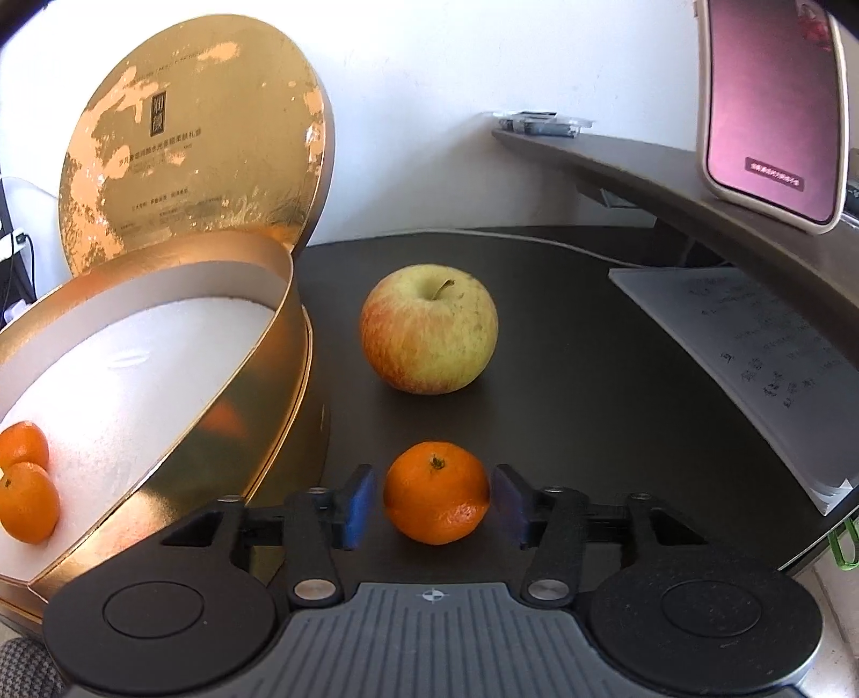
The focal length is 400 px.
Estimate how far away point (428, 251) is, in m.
0.421
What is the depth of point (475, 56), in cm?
34.3
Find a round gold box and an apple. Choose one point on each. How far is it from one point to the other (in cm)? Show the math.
Round gold box: at (195, 180), depth: about 29.5 cm
Apple: at (428, 321), depth: about 19.6 cm
Gap across the image: about 27.7 cm
Depth gap = 29.5 - 19.6 = 9.9 cm
Total distance = sqrt(gap across the image^2 + depth gap^2) = sqrt(27.7^2 + 9.9^2) = 29.4 cm
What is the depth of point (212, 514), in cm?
7.9
